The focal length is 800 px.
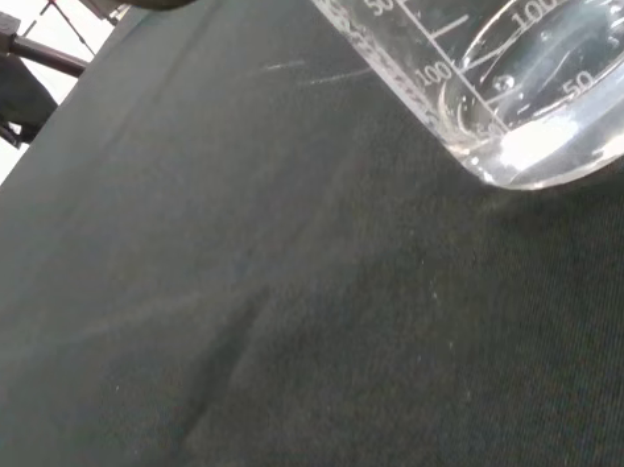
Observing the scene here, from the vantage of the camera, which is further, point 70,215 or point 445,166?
point 70,215

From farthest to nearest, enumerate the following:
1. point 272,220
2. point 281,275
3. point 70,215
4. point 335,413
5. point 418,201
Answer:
point 70,215, point 272,220, point 281,275, point 418,201, point 335,413

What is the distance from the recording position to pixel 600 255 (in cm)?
14.6

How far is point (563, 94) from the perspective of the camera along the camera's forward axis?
153 millimetres

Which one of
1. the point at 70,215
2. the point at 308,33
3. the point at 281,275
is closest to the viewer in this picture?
the point at 281,275

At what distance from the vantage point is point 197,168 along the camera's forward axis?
0.349 metres

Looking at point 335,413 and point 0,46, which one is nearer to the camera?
point 335,413

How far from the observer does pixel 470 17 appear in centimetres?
14.6

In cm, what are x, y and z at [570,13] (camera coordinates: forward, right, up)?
(14.5, 4.7, 4.0)

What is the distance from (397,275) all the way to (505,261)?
0.104 feet

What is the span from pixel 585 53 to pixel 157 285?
0.187m

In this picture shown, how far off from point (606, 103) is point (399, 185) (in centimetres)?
7.2

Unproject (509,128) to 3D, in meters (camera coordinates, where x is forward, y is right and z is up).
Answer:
(0.160, 0.039, 0.021)

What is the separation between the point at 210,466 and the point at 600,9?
0.133m

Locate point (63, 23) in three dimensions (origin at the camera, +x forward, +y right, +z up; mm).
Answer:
(4981, -1472, 1254)

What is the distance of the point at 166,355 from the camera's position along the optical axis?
25.2 centimetres

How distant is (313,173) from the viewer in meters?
0.260

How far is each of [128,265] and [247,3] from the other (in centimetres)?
20.7

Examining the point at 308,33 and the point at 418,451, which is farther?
the point at 308,33

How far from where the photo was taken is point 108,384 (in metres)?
0.269

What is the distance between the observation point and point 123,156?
45.0 centimetres

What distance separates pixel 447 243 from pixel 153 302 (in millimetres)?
137

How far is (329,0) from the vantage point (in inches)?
6.14
